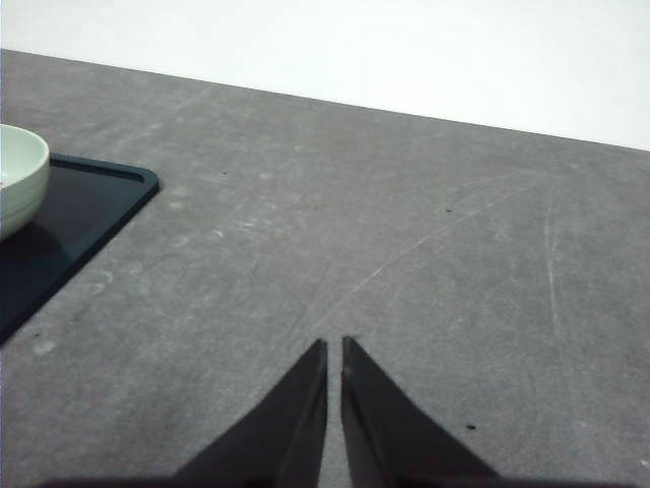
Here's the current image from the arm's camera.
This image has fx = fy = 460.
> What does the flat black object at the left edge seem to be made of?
It seems to be made of plastic.
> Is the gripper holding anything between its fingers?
No, there is nothing between the gripper's fingers.
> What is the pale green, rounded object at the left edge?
A bowl
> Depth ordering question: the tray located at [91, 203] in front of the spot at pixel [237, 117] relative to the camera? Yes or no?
yes
